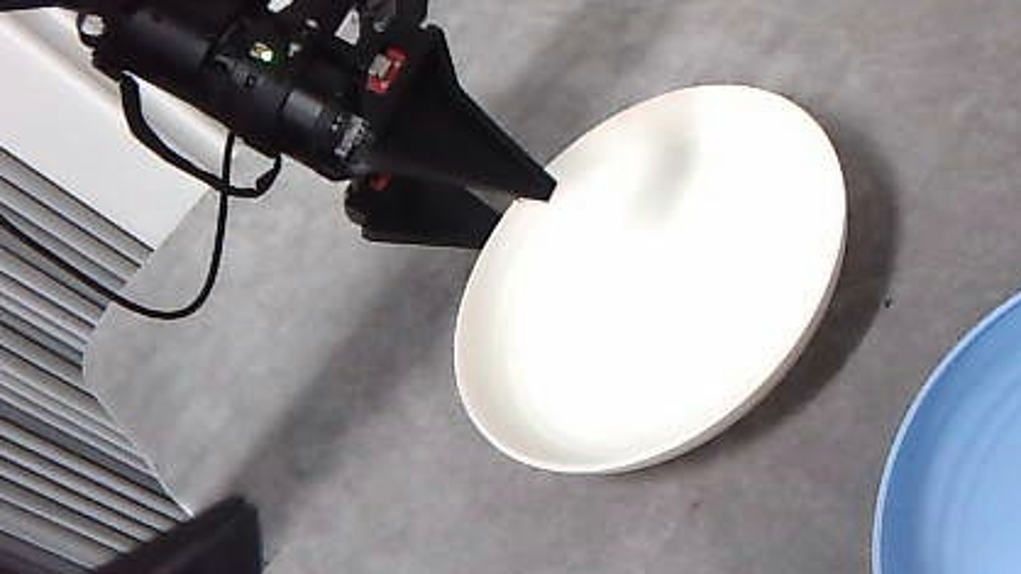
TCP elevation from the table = 24.4cm
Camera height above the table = 34.4cm
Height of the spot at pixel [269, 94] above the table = 16.8cm
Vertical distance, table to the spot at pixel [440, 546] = 0.0cm
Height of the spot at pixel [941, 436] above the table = 1.8cm
